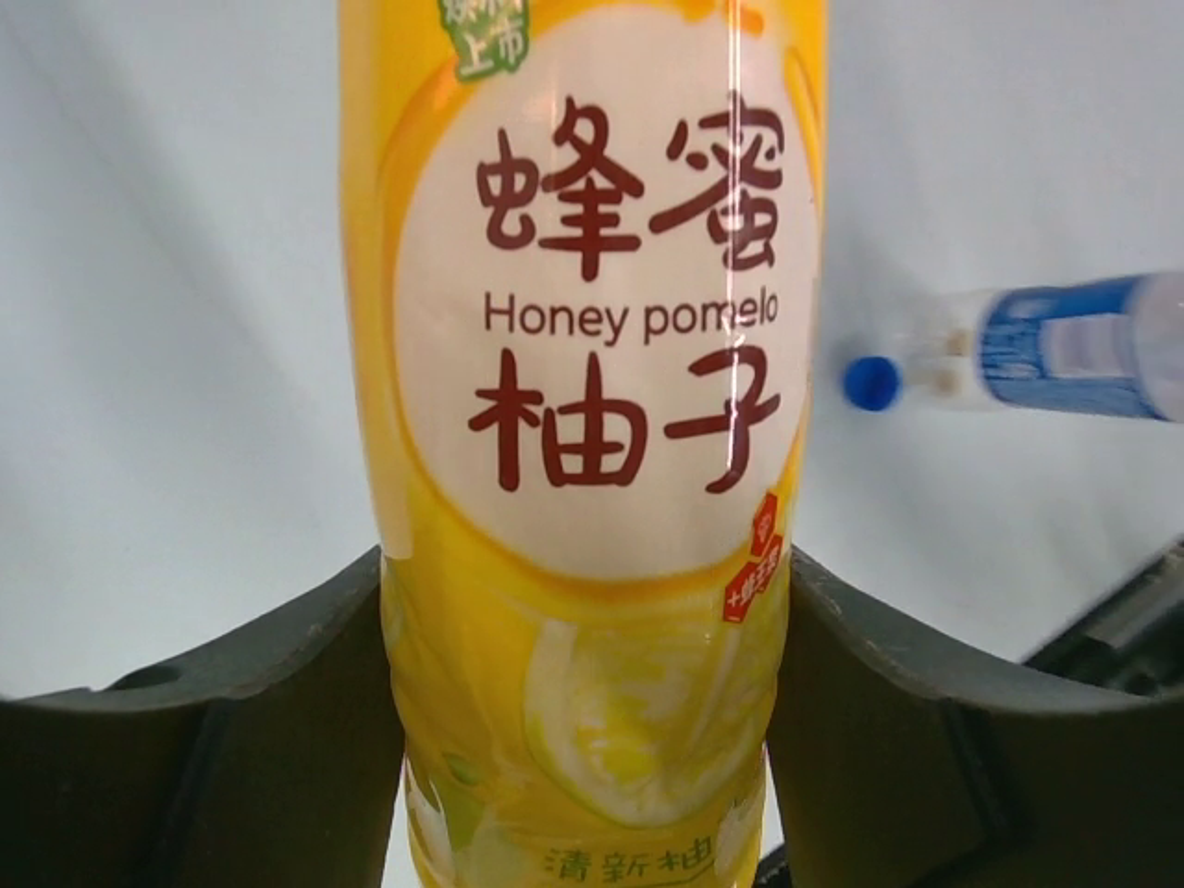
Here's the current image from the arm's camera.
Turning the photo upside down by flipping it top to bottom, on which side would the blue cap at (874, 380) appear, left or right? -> Right.
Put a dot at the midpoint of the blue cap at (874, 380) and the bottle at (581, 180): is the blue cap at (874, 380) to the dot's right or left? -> Right.
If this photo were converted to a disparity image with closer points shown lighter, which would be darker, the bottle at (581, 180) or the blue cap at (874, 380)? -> The blue cap.
